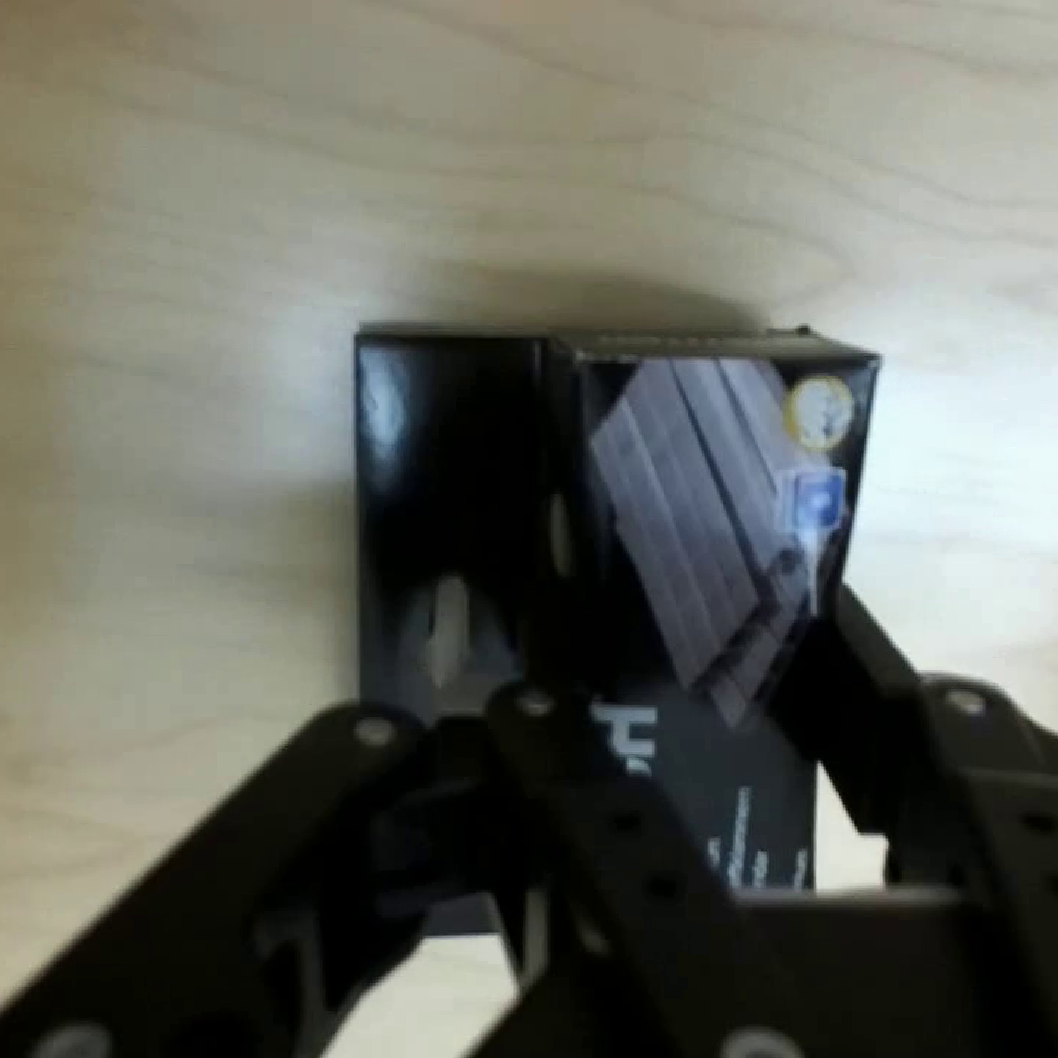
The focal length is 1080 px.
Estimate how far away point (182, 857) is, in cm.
9.9
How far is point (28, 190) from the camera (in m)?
0.16
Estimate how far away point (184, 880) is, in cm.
9.5
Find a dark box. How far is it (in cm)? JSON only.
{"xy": [610, 475], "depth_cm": 13.6}
